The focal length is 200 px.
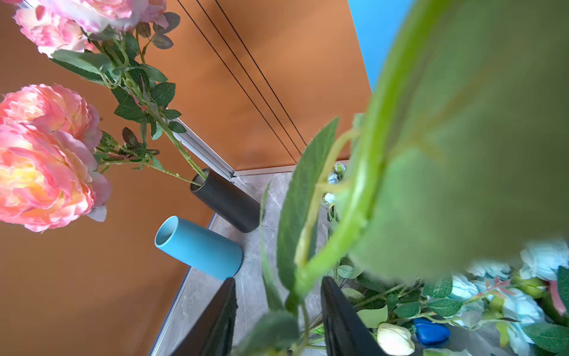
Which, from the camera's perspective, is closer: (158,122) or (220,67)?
(158,122)

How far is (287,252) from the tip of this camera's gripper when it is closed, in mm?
15

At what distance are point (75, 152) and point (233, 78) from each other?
1.268ft

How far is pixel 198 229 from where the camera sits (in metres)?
0.47

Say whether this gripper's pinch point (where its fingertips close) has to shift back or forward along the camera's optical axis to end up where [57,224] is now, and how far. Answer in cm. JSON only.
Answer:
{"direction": "forward", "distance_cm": 6.3}

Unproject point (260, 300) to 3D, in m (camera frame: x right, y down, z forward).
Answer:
(-0.040, 0.277, 0.467)

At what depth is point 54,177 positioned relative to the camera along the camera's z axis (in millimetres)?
142

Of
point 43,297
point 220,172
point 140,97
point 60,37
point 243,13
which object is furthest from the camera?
point 220,172

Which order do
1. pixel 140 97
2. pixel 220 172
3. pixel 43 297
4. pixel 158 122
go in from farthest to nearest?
1. pixel 220 172
2. pixel 43 297
3. pixel 158 122
4. pixel 140 97

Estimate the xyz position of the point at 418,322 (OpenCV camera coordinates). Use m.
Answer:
(0.203, 0.200, 0.287)

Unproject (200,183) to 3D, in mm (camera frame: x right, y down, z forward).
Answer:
(-196, 23, 506)

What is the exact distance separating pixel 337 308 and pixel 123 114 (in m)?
0.32

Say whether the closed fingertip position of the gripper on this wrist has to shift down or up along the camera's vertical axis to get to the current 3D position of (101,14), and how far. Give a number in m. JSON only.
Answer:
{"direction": "up", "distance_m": 0.158}

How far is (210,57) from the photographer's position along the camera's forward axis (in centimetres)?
45.5

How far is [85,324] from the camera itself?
1.683ft

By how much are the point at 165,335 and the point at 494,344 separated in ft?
2.34

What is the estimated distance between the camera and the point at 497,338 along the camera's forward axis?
0.26 meters

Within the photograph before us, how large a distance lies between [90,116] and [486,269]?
1.637ft

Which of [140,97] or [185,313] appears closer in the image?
[140,97]

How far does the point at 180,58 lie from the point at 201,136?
0.963 feet

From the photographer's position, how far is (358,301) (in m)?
0.33

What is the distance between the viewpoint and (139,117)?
0.897 ft

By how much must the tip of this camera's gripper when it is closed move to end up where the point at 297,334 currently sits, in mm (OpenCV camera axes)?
(9, 22, 2)

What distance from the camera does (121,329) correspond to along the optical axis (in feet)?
1.86

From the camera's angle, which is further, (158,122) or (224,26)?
(224,26)

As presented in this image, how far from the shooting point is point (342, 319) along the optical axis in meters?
0.07

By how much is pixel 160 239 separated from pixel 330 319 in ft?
1.55
